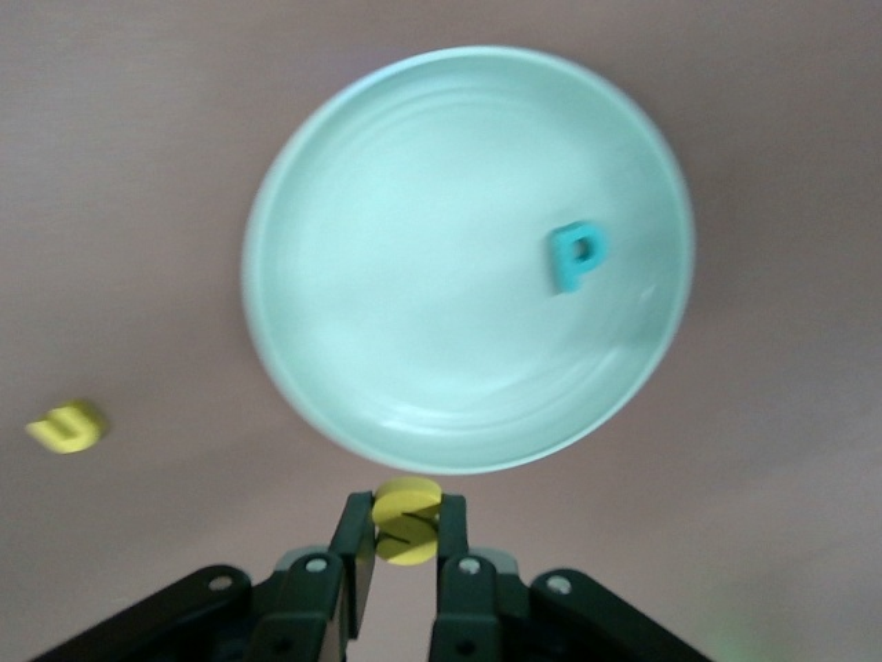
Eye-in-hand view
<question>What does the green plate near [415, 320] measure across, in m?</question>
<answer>0.198</answer>
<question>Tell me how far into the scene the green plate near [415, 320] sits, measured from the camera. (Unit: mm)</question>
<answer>264</answer>
